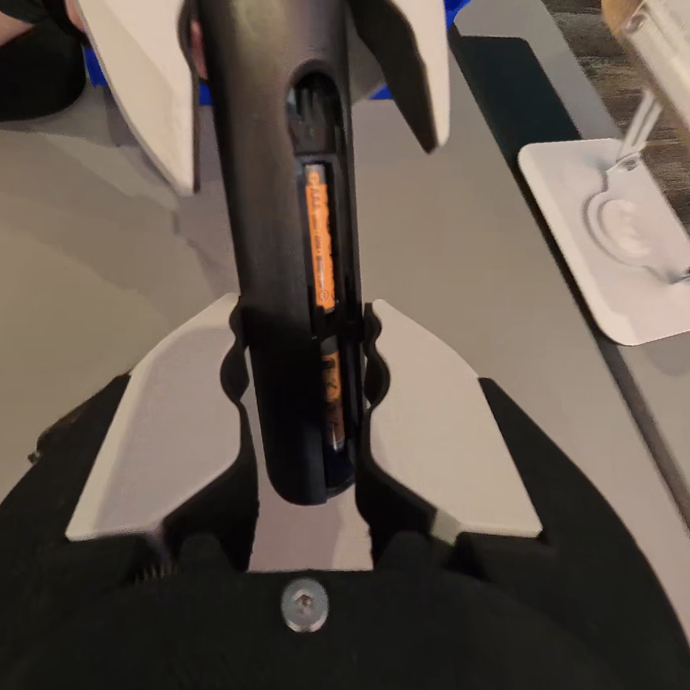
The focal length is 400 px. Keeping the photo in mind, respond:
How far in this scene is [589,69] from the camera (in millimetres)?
1862

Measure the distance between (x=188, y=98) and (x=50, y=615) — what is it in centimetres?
9.8

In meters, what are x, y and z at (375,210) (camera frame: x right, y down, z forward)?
(0.024, -0.122, 0.355)

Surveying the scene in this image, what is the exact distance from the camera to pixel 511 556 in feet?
0.208

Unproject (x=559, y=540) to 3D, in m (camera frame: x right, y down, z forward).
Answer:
(0.031, 0.029, 0.066)

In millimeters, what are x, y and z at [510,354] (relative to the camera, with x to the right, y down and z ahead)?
(135, 5, 352)

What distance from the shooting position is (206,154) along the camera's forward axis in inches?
12.70

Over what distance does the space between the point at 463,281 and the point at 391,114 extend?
0.616 ft

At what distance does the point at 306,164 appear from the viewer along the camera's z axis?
0.330 ft

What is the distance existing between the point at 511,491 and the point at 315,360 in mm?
62

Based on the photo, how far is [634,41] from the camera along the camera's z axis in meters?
0.293

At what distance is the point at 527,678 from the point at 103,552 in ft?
0.186

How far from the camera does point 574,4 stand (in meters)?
2.017

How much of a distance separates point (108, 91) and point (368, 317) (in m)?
0.347

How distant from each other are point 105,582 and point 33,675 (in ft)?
0.040

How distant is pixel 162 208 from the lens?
11.68 inches

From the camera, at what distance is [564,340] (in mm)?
373

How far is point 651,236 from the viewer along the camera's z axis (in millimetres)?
429
